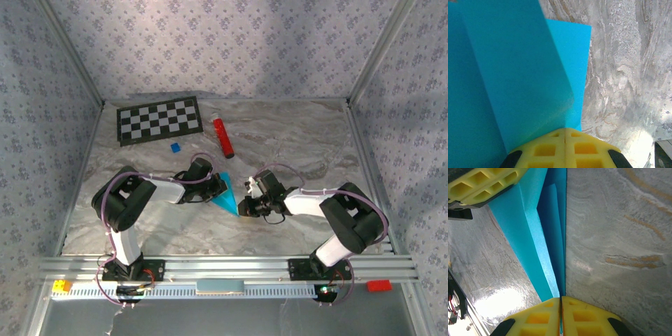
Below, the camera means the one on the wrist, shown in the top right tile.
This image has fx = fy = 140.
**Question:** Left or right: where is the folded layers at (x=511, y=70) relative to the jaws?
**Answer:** left

